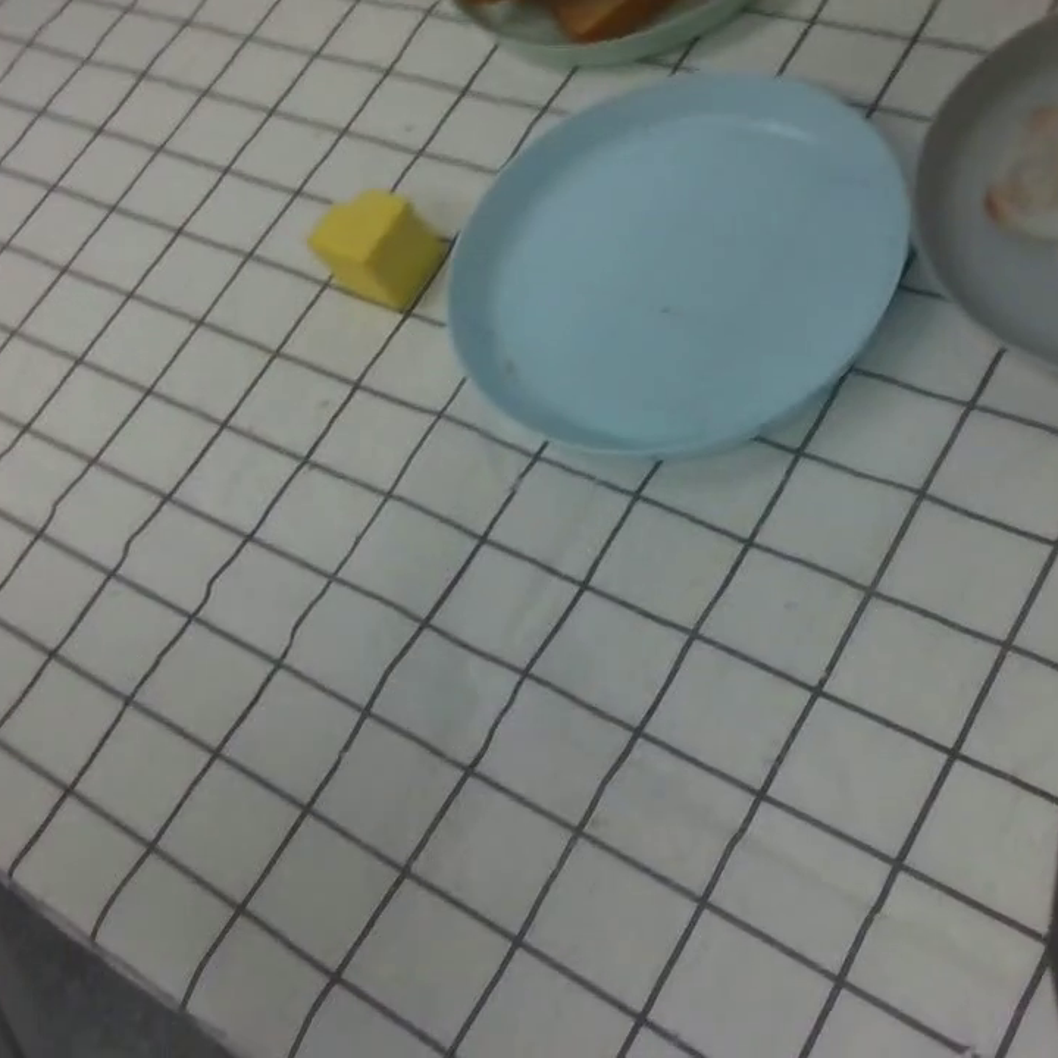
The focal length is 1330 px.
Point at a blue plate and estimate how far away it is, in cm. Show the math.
Pixel: (684, 252)
Endpoints: (453, 266), (902, 266)
Apparent size = 902 - 453 = 449 px
Actual size ≈ 18.4 cm
Distance = focal length × actual size / apparent size = 1330 × 18.4 / 449 = 54.5 cm
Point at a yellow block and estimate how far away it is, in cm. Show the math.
Pixel: (376, 244)
Endpoints: (329, 210), (427, 283)
Apparent size = √((427 - 329)² + (283 - 210)²) = 122 px
Actual size ≈ 5.0 cm
Distance = focal length × actual size / apparent size = 1330 × 5.0 / 122 = 54.5 cm
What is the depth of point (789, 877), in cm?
41.4
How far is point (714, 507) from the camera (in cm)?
48.4
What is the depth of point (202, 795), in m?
0.491
